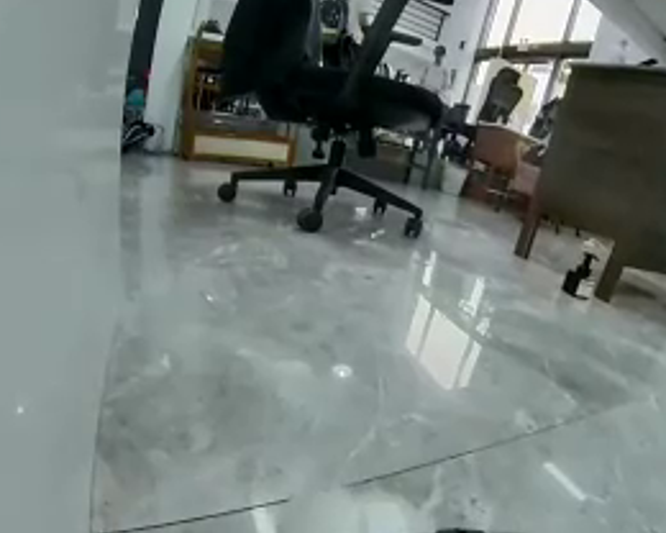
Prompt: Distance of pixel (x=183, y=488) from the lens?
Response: 0.278 metres

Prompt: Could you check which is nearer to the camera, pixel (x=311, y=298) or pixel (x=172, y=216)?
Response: Pixel (x=311, y=298)

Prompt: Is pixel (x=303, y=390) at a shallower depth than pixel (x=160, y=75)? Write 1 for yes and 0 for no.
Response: 1

